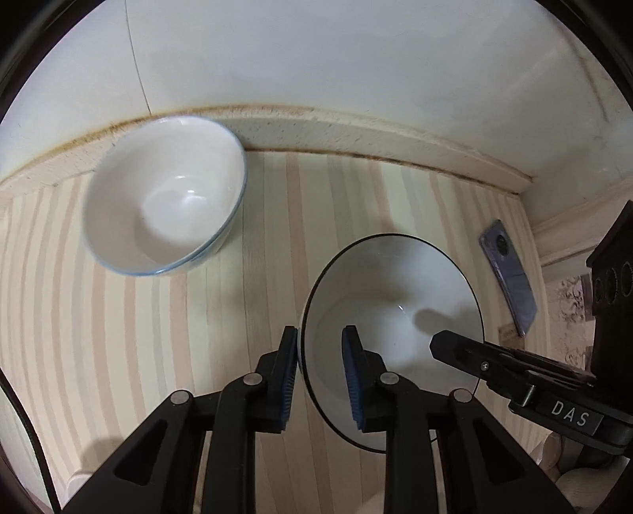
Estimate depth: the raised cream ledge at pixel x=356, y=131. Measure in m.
0.217 meters or so.
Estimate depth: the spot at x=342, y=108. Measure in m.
0.193 meters or so.
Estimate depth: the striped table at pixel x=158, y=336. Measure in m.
0.153 meters or so.
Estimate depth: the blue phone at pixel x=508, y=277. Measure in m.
0.259 meters or so.
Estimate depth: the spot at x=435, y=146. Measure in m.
0.239 meters or so.
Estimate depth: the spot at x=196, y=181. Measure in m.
0.190 meters or so.
